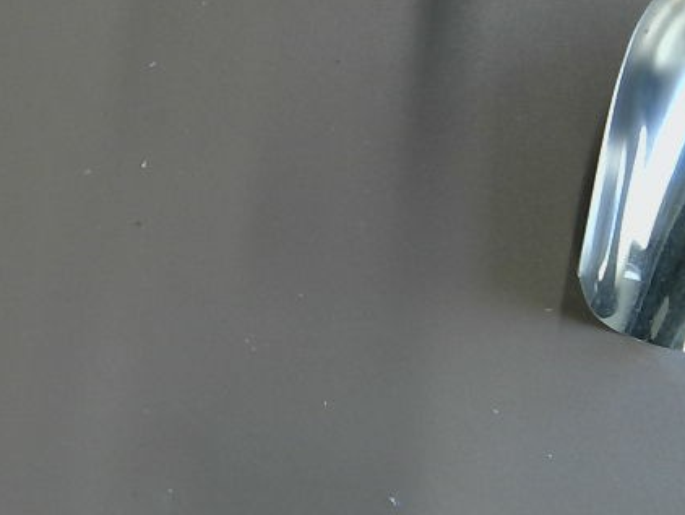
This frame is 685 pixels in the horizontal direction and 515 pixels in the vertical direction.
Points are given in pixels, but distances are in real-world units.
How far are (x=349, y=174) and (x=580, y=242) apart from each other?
0.096 m

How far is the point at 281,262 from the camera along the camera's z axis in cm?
30.7

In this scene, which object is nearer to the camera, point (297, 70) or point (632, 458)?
point (632, 458)

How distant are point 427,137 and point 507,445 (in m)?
0.127

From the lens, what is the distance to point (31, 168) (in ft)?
1.051

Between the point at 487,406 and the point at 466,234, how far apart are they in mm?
69

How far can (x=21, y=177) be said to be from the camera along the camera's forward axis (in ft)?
1.052

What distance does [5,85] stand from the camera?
324 millimetres

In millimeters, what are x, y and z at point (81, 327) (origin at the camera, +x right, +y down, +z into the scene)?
(-108, 29, 314)

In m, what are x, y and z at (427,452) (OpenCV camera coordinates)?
(0.034, 0.077, 0.296)

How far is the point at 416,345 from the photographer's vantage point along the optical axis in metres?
0.299

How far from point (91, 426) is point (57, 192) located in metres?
0.098

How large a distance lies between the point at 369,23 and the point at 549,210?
106mm

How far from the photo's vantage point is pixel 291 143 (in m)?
0.309

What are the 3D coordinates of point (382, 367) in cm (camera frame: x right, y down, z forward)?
(1.6, 4.4, 30.0)

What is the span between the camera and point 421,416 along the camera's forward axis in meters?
0.297

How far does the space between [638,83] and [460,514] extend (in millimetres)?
176

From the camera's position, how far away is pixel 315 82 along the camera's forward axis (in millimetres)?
310

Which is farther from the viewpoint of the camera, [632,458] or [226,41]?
[226,41]

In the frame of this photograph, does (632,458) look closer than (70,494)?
Yes

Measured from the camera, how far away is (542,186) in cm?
29.8
